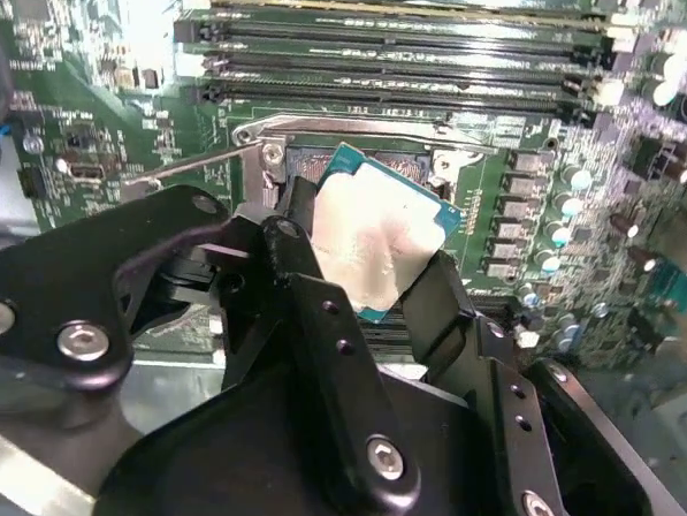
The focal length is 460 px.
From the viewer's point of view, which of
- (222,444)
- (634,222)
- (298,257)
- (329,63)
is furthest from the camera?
(634,222)

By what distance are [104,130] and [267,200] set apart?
0.238 ft

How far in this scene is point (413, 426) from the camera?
3.15 inches

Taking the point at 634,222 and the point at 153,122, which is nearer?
the point at 153,122

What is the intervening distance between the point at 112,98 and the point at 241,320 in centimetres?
12.5

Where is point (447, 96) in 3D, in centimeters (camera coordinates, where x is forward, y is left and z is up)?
(17.8, -4.0, 6.3)

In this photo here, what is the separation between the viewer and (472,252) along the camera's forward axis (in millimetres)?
215

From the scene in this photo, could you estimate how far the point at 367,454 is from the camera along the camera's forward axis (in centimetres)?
6.1

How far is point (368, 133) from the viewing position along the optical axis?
0.185m

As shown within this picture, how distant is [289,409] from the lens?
71mm

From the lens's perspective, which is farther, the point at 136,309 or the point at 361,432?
the point at 136,309

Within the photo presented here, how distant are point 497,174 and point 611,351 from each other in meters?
0.130

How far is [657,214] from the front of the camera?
8.11 inches

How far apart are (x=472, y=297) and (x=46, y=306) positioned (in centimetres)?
19.7

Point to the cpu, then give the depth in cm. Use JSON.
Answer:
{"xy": [383, 237], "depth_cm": 14.5}

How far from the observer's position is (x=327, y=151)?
18.7cm

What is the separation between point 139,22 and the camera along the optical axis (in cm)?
16.5

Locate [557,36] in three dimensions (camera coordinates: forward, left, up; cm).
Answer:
(16.7, -7.8, 8.1)
